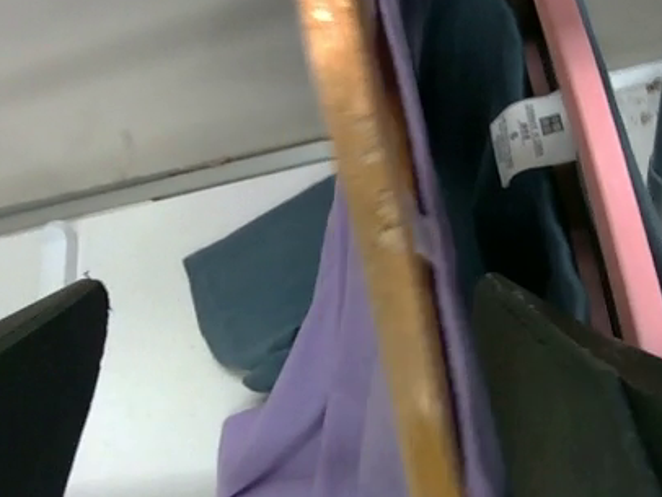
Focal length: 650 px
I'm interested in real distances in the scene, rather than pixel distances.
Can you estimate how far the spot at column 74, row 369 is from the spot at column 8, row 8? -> ~46.6 cm
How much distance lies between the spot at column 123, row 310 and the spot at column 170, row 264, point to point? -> ~6.4 cm
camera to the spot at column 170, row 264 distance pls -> ~63.5 cm
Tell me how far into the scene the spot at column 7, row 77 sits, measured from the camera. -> ~56.1 cm
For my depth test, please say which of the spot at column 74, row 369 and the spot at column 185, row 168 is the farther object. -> the spot at column 185, row 168
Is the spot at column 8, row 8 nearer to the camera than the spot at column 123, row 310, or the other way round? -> the spot at column 8, row 8
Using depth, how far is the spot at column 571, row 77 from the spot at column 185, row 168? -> ~58.9 cm
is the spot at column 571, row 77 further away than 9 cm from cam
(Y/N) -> Y
